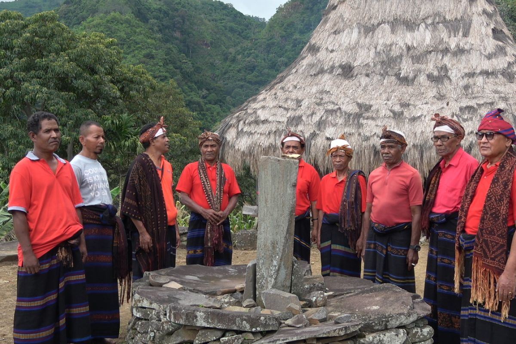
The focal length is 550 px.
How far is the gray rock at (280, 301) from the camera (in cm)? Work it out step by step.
Edges: (261, 297), (300, 304)
Real size ≈ 25.8 cm
Size in pixels = √((300 - 261)² + (304 - 297)²) = 40 px
Depth = focal length × real size / size in pixels = 550 × 25.8 / 40 = 354.8 cm
